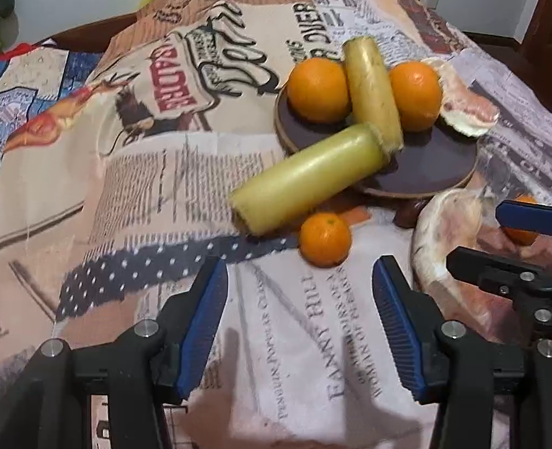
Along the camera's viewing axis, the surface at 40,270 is 8.7 inches out.
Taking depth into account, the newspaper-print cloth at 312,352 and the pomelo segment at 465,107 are 10.4 inches apart.
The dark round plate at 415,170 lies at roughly 10.5 inches from the camera.
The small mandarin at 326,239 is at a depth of 8.0 inches.
